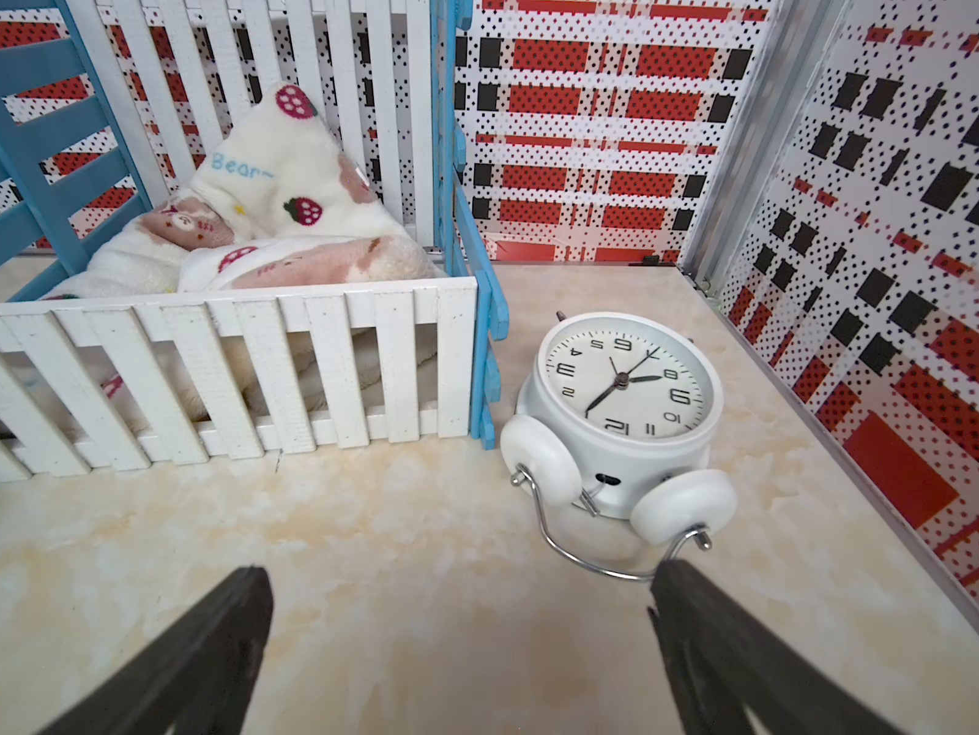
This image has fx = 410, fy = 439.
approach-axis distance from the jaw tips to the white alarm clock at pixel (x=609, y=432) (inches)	4
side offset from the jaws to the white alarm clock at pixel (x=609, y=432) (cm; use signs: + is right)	7
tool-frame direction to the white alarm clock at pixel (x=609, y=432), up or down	down
